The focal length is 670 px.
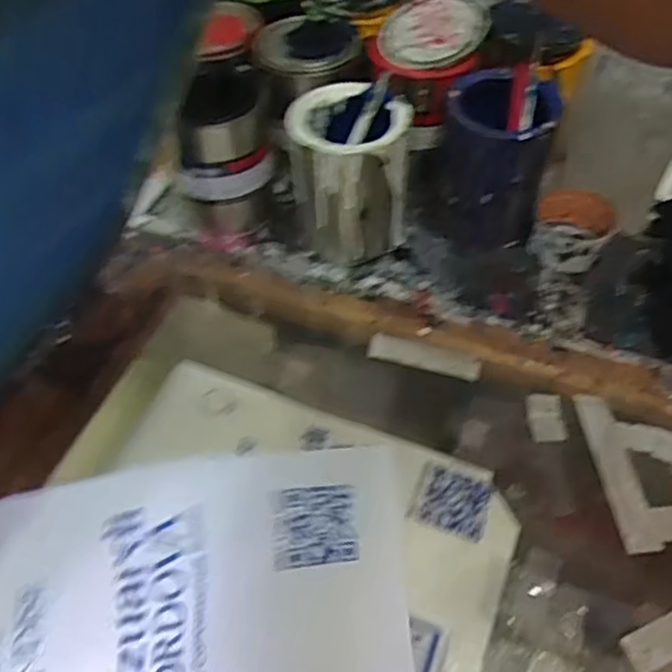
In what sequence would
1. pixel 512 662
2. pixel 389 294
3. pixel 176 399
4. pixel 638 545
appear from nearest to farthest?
pixel 512 662
pixel 638 545
pixel 176 399
pixel 389 294

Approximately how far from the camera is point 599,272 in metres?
0.660

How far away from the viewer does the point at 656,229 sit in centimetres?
69.3

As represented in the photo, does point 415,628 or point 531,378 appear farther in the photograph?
point 531,378

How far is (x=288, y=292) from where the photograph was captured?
0.651 metres

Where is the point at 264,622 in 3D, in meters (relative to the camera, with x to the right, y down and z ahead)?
(-0.044, 0.176, 0.413)

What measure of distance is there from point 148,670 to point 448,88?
1.781ft

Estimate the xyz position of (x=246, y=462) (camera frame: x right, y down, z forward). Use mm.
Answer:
(-58, 82, 437)

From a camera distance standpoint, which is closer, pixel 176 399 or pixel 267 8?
pixel 176 399

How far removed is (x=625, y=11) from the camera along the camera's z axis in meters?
0.248

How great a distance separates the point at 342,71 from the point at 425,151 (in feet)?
0.387

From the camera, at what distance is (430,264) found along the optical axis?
67.0cm

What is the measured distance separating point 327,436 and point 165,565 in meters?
0.203

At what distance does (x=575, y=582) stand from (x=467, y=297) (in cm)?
27.3

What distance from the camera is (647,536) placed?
514 millimetres

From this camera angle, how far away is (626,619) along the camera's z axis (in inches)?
18.33

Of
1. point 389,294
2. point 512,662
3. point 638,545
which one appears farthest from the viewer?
point 389,294

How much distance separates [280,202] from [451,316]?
23.9cm

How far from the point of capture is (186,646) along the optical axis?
0.381m

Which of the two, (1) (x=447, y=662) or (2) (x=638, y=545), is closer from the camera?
(1) (x=447, y=662)

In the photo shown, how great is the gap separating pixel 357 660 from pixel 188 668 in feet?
0.359

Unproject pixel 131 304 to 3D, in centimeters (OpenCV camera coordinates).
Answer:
(-19.8, -3.0, 64.9)

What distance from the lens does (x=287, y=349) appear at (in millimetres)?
754
